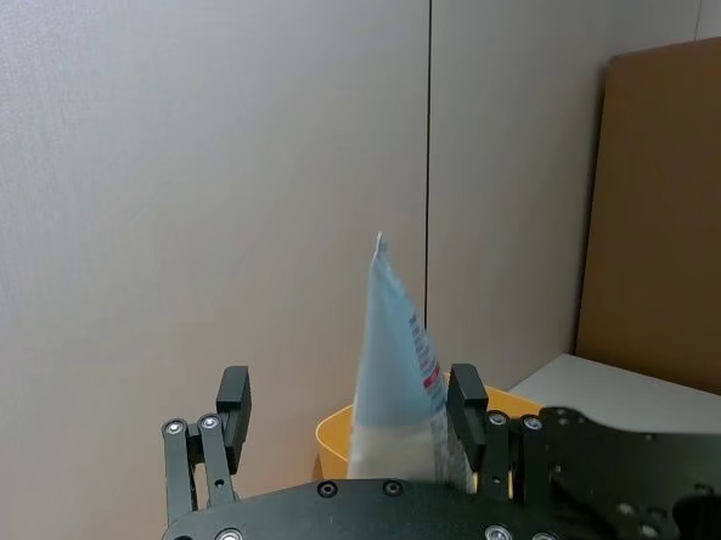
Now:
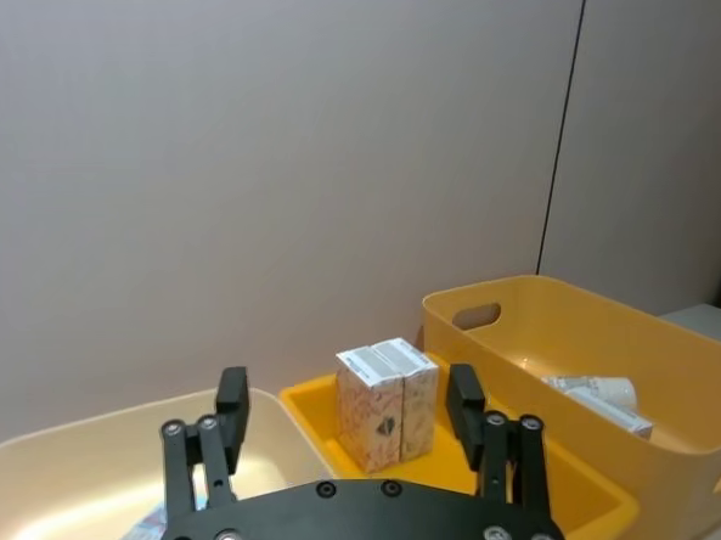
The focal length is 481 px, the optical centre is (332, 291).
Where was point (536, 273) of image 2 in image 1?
hidden
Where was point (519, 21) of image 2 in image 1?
[373, 125]
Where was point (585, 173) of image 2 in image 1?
[453, 261]
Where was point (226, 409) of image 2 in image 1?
on the gripper
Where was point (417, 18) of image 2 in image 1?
[267, 132]
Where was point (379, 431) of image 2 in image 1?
out of view
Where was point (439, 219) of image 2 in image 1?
[319, 339]
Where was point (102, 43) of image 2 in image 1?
out of view
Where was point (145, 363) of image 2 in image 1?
out of view
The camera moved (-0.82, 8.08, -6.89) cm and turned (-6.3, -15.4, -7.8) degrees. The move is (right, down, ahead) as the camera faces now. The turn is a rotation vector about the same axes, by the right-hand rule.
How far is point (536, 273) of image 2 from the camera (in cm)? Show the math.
In image 1: hidden, so can't triangulate
Depth ≈ 62.8 cm
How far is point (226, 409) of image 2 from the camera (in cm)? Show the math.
In image 1: it moves with the camera, so can't triangulate
Depth ≈ 16.5 cm
